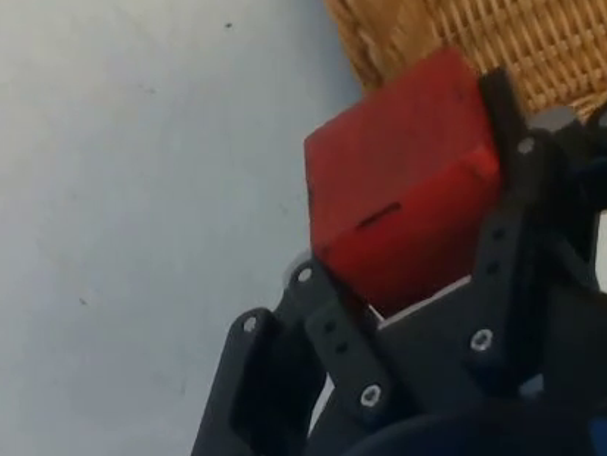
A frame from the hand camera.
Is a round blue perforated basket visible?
no

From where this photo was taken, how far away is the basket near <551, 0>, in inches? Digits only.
15.4

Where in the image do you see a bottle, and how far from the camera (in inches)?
bottle not found

